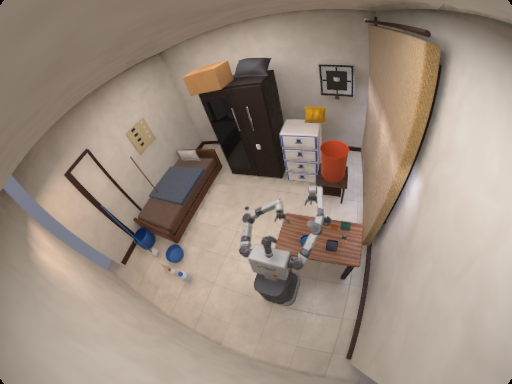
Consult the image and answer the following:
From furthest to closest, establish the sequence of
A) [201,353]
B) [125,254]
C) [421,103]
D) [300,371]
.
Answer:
[125,254] → [300,371] → [201,353] → [421,103]

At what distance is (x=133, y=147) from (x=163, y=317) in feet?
10.712

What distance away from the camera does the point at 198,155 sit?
4.306m

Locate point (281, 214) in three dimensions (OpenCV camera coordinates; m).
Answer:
(0.240, 0.212, 1.780)

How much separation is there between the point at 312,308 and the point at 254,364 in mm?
1084

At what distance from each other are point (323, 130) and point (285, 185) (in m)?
1.508

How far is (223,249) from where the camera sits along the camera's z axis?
3126 mm

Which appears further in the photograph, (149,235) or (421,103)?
(149,235)

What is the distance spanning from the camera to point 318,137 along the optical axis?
2770 mm

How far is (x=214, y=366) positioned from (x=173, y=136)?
4.675 meters

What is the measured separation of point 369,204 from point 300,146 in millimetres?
1409

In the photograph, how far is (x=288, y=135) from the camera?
9.623 feet

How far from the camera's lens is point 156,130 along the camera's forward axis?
383.8 cm

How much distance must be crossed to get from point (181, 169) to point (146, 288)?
2.663 m

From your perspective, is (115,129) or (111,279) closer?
(111,279)

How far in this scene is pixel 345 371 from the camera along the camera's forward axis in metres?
1.474

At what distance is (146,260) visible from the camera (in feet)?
10.776

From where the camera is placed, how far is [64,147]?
195.9cm

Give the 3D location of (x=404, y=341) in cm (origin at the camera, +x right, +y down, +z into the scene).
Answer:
(98.9, 99.5, 70.8)

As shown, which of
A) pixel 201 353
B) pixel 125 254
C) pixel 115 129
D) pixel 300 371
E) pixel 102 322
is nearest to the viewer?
pixel 102 322

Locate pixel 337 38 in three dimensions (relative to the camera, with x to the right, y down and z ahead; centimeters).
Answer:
(135.1, -254.4, 224.0)

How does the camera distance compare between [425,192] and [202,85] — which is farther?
[202,85]

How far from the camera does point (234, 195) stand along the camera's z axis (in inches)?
152.24
